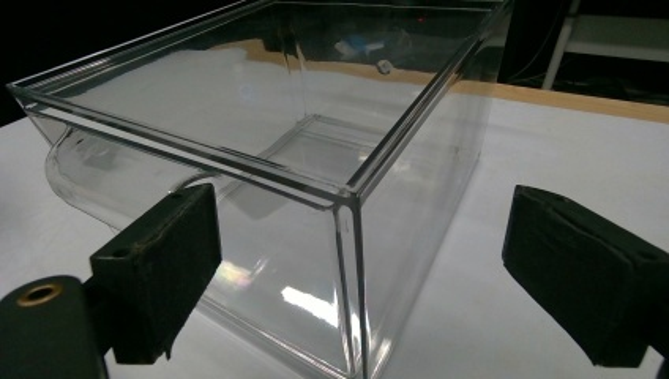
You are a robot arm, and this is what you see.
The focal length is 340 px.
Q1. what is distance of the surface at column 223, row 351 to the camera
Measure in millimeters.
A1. 162 millimeters

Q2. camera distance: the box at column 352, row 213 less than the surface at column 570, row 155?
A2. yes

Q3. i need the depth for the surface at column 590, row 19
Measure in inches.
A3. 55.6 inches

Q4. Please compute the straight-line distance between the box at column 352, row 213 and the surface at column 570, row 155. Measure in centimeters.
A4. 25.5 centimeters

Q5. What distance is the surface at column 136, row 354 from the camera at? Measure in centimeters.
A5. 6.5 centimeters

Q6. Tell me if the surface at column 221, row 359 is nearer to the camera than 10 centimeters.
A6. no

